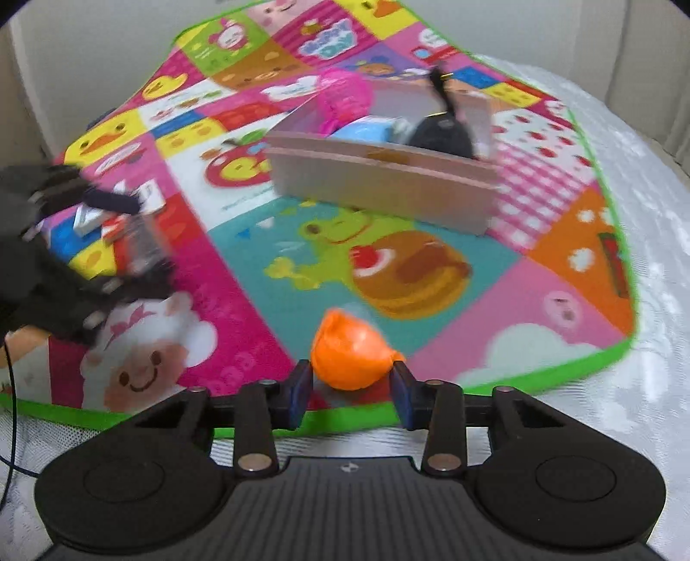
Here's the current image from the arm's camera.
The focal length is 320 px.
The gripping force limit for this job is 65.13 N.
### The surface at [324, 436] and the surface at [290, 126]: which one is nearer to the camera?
The surface at [324, 436]

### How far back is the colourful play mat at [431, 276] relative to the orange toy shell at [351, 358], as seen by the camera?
About 9.8 cm

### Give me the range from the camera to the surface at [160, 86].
About 59.8 cm

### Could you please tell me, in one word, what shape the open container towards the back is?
Rectangular

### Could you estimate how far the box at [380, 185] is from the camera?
About 25.1 cm

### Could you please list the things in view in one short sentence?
In view are a black gripper, an orange object, a patterned mat, an open box with pink, blue and black items, and a dark blurry device.

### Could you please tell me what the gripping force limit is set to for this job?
The gripping force limit is 65.13 N.

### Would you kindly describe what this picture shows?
A black gripper holds a bright orange object between its jaws above a colourful patterned mat, with an open box of items further back and another blurry dark device on the left.

